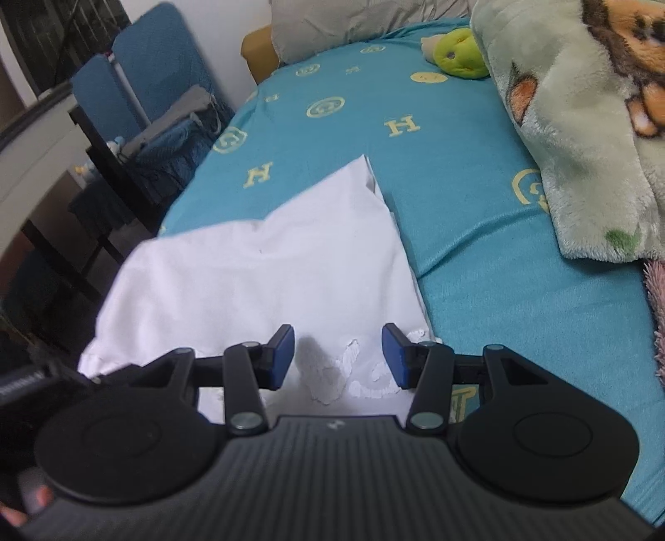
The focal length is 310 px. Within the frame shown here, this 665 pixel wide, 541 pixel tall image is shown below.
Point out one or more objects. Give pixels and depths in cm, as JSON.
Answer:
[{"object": "green fleece blanket", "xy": [582, 125], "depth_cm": 15.1}, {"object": "shirt", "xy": [266, 283], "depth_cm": 22.9}, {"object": "green plush toy", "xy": [457, 56], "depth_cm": 45.3}]

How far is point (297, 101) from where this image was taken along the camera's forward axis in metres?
0.597

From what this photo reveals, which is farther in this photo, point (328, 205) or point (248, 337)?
point (328, 205)

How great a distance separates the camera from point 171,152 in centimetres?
88.7

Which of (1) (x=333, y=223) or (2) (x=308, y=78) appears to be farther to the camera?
(2) (x=308, y=78)

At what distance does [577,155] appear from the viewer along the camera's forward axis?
0.158 metres

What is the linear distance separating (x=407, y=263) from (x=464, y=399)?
0.310 ft

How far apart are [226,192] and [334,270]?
276mm

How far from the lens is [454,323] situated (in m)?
0.188

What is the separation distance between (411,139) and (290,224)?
19.6 cm

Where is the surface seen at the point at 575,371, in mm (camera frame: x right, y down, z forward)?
(144, 69, 137)

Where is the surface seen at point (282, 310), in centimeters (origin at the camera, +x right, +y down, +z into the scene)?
(-3.7, 3.6, 20.5)

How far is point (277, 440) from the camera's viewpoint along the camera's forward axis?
1.98 inches

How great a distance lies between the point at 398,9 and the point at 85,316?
1819 mm

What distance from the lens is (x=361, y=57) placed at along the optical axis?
706mm

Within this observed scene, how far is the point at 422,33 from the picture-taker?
2.398 ft

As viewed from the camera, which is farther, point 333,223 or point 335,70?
point 335,70

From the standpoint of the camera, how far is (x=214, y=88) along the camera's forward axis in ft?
3.632
